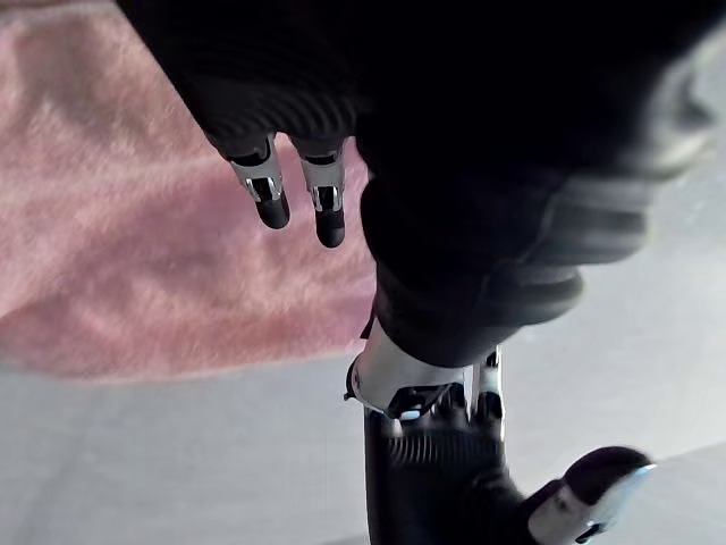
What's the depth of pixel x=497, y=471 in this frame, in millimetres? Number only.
145
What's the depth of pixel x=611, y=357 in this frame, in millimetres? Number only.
462
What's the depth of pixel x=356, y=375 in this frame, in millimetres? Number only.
126
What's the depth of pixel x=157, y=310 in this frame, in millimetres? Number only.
276
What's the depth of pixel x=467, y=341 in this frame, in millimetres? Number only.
83
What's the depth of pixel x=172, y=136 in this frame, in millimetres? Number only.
211
